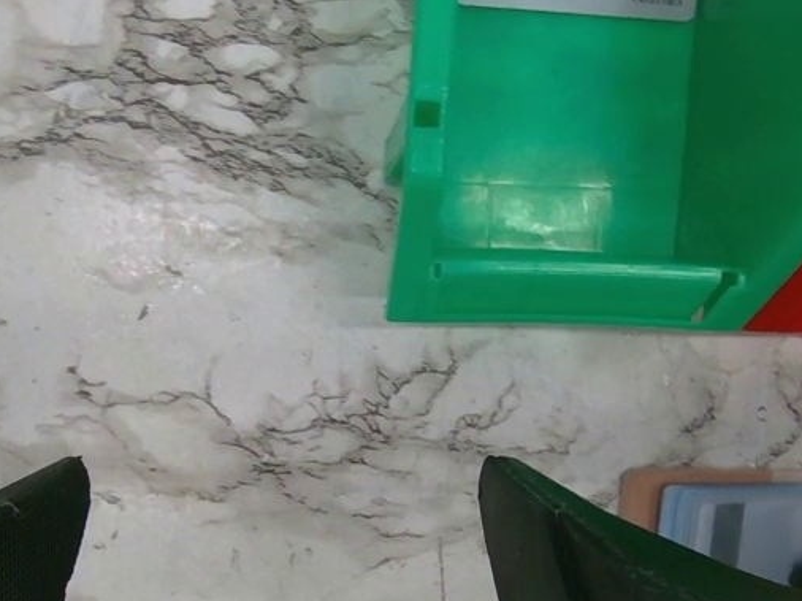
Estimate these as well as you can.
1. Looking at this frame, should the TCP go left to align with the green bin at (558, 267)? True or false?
False
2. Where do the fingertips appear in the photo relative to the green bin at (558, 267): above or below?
Below
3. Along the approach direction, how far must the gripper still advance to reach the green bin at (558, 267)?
82 millimeters
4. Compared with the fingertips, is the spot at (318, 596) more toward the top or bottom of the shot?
Bottom
